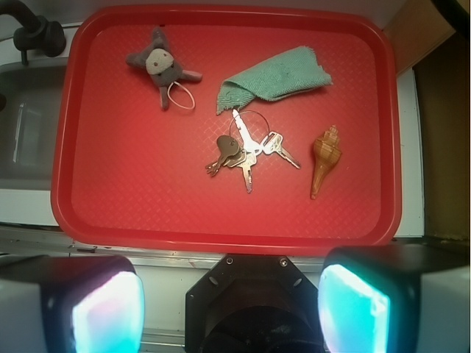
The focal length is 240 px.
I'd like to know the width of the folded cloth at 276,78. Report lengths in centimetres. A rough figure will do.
Approximately 5 cm.
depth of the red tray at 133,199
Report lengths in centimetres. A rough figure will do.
Approximately 30 cm.
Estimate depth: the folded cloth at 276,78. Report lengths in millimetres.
Approximately 301 mm.
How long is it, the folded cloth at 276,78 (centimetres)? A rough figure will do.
Approximately 13 cm.
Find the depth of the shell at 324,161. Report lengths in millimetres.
Approximately 287 mm.
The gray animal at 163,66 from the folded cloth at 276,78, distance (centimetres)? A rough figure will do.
Approximately 14 cm.
